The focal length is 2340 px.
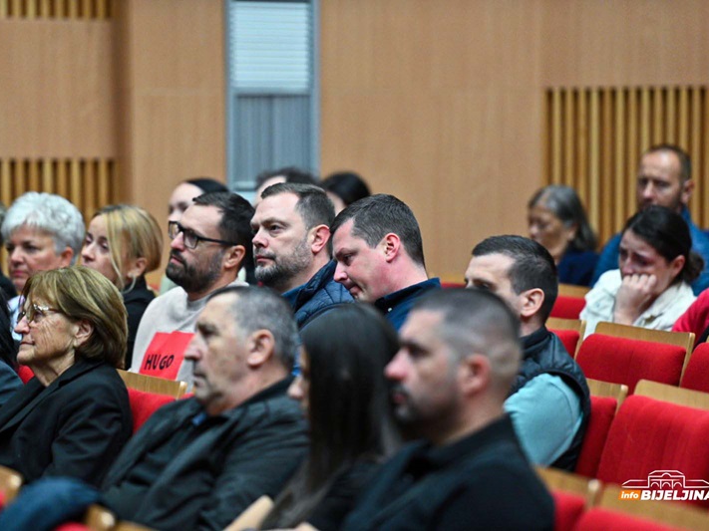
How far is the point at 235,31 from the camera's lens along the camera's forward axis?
15.6 meters

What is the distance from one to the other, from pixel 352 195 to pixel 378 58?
319cm

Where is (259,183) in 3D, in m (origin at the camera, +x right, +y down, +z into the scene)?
(-0.54, -0.47, 13.44)

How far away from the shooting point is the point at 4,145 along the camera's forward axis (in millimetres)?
15278

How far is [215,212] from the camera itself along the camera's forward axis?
875 centimetres

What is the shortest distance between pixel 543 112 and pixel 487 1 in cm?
100

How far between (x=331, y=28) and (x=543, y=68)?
1744mm

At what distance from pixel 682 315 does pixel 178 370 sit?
2.31 m

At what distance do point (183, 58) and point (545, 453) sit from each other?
9.32 m

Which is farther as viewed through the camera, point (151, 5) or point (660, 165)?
point (151, 5)

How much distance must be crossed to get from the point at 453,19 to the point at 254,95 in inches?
60.2

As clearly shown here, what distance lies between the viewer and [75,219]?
10.9m

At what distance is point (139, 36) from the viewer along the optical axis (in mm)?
15165

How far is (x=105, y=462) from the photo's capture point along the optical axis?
6544 millimetres

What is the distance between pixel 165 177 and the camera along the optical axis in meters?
15.4

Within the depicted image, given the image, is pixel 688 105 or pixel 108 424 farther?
pixel 688 105

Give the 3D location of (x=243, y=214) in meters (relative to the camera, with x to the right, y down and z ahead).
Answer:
(-0.42, -0.19, 8.83)

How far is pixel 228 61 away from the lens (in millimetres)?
15566

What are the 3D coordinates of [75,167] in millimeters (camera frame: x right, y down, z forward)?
(-1864, -652, 15600)

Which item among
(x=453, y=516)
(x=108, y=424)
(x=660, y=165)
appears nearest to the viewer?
(x=453, y=516)

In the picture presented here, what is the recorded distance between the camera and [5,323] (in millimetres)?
7776

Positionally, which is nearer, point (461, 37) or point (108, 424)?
point (108, 424)

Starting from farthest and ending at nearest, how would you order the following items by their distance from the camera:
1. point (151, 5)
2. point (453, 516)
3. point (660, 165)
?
1. point (151, 5)
2. point (660, 165)
3. point (453, 516)
